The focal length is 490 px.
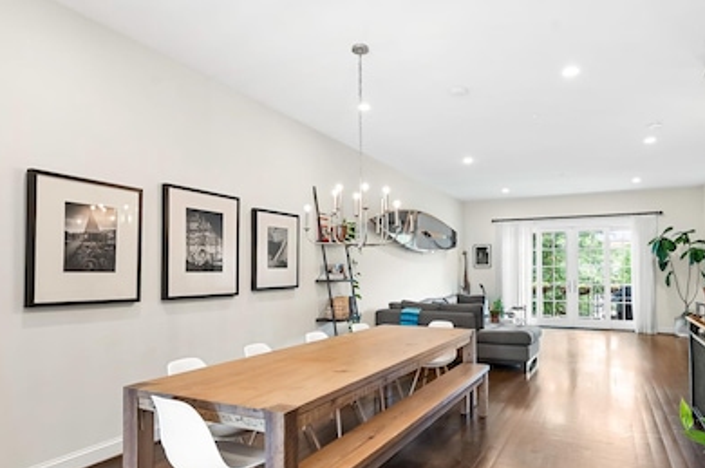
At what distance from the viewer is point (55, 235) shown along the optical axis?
3.01 m

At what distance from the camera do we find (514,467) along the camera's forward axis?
116 inches

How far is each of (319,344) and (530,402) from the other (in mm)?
2310

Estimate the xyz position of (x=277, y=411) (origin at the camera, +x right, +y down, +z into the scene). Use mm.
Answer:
(-291, 701, 1860)

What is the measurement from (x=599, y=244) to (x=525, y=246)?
1455mm

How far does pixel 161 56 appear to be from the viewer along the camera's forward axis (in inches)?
150

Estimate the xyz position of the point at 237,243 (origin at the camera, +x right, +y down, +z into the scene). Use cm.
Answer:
(-100, 10, 434)

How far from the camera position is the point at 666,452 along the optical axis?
10.1ft

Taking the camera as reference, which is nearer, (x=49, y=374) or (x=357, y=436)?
(x=357, y=436)

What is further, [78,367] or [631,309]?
[631,309]

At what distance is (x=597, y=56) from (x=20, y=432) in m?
4.56

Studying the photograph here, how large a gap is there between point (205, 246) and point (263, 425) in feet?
7.67

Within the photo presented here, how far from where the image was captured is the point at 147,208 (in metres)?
3.60

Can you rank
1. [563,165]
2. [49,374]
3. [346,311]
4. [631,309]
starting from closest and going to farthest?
[49,374]
[346,311]
[563,165]
[631,309]

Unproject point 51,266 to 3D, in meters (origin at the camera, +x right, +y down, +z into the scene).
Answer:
(-1.79, 0.21, 2.98)

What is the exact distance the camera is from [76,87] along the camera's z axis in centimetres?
324

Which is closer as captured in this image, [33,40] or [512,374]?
[33,40]

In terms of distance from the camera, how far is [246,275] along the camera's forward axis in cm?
442

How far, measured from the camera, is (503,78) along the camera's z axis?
13.6ft

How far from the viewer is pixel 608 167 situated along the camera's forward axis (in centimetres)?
730

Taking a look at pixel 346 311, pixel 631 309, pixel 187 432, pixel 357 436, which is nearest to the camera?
pixel 187 432

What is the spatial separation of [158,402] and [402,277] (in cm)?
593

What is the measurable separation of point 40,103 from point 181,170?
3.36ft
